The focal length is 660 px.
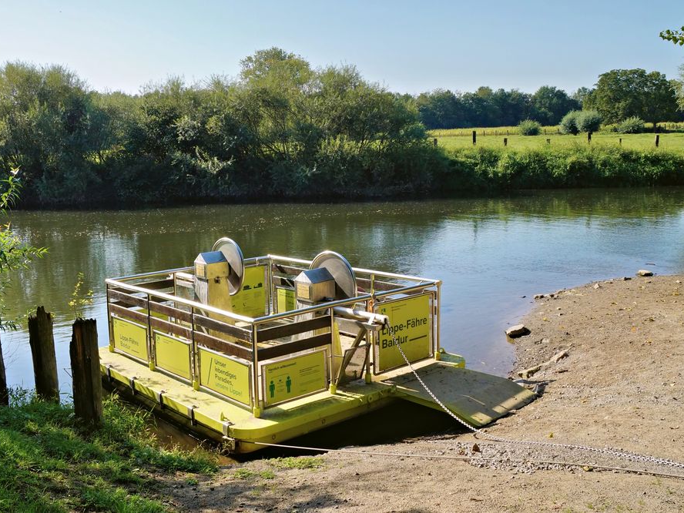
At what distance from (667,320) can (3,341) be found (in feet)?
44.7

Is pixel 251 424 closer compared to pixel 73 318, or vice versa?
pixel 251 424

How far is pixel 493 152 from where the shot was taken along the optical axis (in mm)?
51254

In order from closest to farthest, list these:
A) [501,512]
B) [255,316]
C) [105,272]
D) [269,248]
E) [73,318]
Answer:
[501,512]
[255,316]
[73,318]
[105,272]
[269,248]

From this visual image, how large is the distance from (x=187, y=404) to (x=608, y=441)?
17.3ft

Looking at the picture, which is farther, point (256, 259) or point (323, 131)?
point (323, 131)

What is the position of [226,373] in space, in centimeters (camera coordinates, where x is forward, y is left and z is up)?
(894, 156, -158)

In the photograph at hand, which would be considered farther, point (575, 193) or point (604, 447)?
point (575, 193)

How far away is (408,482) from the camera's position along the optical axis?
6.33 m

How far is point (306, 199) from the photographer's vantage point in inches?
1856

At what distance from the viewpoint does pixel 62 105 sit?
45624 mm

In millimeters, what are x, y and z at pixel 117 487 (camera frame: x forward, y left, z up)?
(6058, 2058, -2114)

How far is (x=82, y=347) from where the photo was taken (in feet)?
25.8

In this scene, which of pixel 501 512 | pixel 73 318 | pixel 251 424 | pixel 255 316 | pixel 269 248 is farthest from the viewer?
pixel 269 248

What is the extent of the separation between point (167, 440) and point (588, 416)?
552cm

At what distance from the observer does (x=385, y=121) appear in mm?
47996

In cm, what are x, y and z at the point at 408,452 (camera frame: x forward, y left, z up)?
(758, -76, -224)

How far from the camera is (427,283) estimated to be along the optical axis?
10.3m

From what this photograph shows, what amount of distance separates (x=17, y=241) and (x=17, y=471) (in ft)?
17.4

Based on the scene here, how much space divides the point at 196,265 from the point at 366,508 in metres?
6.52

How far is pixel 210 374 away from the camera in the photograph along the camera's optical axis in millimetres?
9282

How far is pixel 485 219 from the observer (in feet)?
115

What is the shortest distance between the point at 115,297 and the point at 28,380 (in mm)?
2422
